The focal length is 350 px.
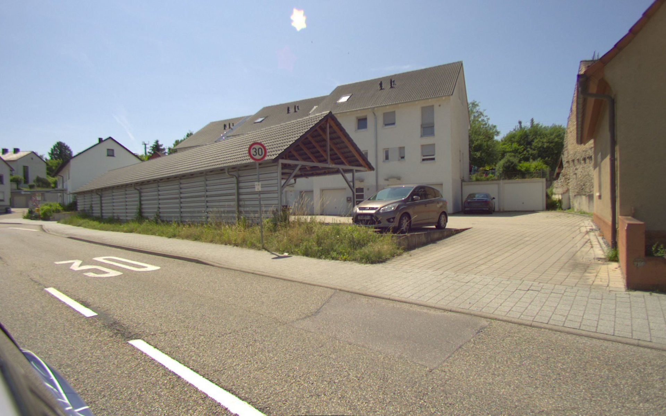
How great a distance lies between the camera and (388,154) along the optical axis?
1054 inches

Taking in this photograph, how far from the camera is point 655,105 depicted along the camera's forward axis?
6.77m

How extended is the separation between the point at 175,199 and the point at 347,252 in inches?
515

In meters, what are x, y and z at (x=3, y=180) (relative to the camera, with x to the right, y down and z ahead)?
(-53.13, -4.20, 56.63)

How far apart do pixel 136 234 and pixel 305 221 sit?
35.8 ft

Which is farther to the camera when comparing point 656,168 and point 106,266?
point 106,266

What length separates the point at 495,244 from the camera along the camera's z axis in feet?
32.3

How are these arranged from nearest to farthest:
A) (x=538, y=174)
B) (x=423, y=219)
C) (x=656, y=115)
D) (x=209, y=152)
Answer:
1. (x=656, y=115)
2. (x=423, y=219)
3. (x=209, y=152)
4. (x=538, y=174)

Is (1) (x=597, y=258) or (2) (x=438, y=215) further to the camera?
(2) (x=438, y=215)

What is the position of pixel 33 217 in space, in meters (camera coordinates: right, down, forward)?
(-33.65, 1.24, 39.62)

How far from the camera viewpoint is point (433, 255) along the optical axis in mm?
8653

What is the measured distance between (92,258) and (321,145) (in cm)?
1034

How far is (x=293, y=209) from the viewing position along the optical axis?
10.7 meters

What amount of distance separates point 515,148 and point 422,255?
259ft

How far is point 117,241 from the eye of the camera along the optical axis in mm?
14716

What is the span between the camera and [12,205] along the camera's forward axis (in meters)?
66.4

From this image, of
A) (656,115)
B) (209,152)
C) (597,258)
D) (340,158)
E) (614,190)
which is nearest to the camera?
(656,115)

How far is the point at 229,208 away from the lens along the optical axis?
1498 centimetres

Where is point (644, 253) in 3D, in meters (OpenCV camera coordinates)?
(4.74, 0.68, 5.18)

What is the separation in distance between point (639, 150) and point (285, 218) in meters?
9.27

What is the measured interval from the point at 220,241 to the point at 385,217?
6214 millimetres

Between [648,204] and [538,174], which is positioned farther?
[538,174]

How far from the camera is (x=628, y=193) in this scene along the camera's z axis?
7.06 meters
